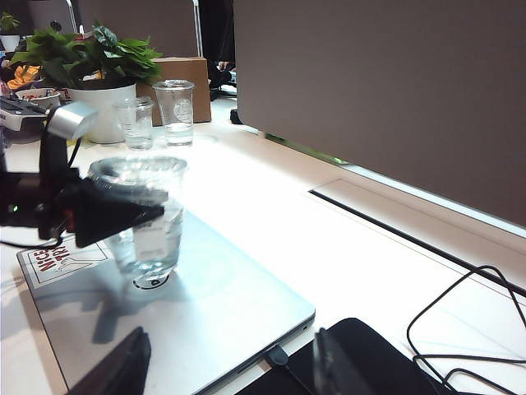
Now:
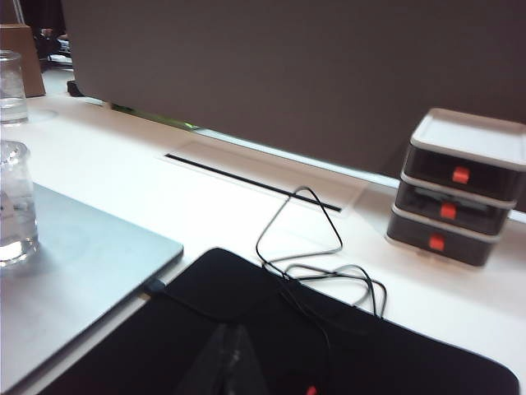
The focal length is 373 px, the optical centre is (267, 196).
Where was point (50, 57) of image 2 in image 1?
[221, 87]
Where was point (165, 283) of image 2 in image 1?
[288, 354]
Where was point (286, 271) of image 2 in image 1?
[447, 378]
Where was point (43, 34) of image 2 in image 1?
[218, 66]
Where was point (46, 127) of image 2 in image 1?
[206, 151]
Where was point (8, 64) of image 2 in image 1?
[183, 93]
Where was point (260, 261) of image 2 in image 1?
[410, 351]
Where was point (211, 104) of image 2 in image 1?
[367, 141]
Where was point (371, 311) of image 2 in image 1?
out of view
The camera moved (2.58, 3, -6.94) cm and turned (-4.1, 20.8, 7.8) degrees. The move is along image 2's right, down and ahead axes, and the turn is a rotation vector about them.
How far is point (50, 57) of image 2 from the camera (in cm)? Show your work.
In image 1: (221, 87)
Lens distortion: small
With the camera's turn undone = (221, 87) rotated by (4.1, -20.8, -7.8) degrees = (47, 59)
Disparity in x = 47 - 50 = -3 px, too small to triangulate
Depth by eye ~ 137.5 cm
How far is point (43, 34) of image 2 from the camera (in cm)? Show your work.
In image 1: (218, 66)
Lens distortion: small
With the camera's turn undone = (218, 66) rotated by (4.1, -20.8, -7.8) degrees = (39, 34)
Disparity in x = 39 - 43 = -4 px, too small to triangulate
Depth by eye ~ 131.2 cm
